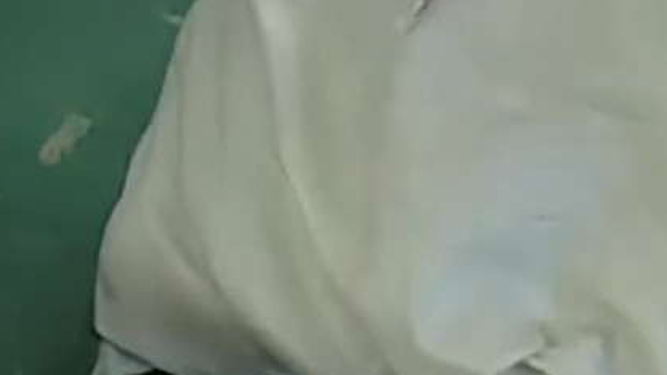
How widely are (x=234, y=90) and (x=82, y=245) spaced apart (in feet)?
1.241

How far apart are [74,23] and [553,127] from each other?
27.52 inches

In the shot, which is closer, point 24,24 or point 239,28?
point 239,28

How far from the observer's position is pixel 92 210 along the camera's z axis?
4.243 ft

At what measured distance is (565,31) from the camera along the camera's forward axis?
0.831 meters

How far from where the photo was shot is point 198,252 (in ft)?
3.319

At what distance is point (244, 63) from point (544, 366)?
0.315 m

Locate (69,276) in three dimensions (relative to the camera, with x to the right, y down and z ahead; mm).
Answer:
(-254, 85, 1245)

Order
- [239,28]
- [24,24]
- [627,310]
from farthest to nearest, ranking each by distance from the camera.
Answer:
[24,24]
[239,28]
[627,310]

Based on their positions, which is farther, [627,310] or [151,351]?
[151,351]

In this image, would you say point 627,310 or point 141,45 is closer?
point 627,310

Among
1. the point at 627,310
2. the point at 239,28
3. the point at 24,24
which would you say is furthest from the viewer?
the point at 24,24

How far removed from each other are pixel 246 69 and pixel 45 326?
1.264ft

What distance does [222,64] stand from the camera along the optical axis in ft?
3.227

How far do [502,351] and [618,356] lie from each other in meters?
0.081

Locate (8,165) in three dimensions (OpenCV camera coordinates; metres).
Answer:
(-0.320, -0.022, 1.274)

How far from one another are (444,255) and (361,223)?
0.061 metres

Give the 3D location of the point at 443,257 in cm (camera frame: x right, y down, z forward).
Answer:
(7.4, 4.7, 85.9)

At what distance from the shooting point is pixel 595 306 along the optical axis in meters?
0.851

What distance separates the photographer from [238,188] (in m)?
0.950

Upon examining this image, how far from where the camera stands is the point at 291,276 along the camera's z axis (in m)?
0.903

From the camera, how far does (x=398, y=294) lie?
858mm

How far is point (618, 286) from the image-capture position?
2.775 feet
